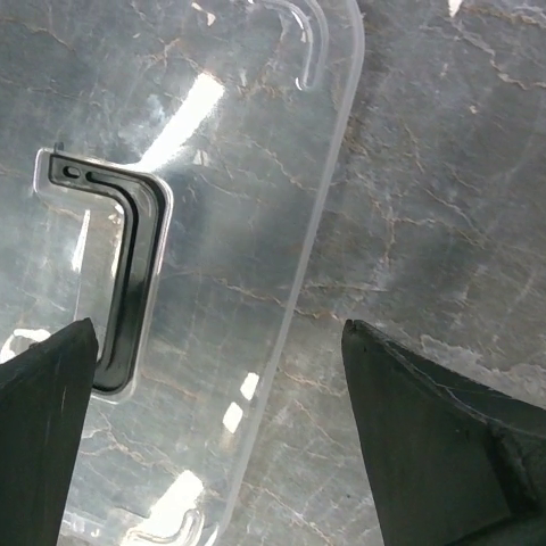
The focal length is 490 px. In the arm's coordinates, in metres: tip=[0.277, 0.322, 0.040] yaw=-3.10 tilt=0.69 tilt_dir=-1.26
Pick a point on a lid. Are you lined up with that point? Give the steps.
Lid: pixel (193, 91)
Where the gripper would land if lowered straight down: (236, 301)
Gap right in the image ≈ -0.014 m
Gap up in the image ≈ 0.073 m
Image right, in the arm's axes = (cos(yaw), sin(yaw)) = (cos(-3.10), sin(-3.10)) = (-0.999, -0.042)
Image up, in the arm's axes = (-sin(yaw), cos(yaw)) = (0.042, -0.999)
Move = gap right × image right + gap up × image up = -0.014 × (-0.999, -0.042) + 0.073 × (0.042, -0.999) = (0.017, -0.072) m
Goal = tip + move = (0.277, 0.322) + (0.017, -0.072) = (0.294, 0.250) m
Distance to move = √(0.017² + (-0.072)²) = 0.074 m
Lined up (within 0.02 m)? 0.074 ≥ 0.02, so no
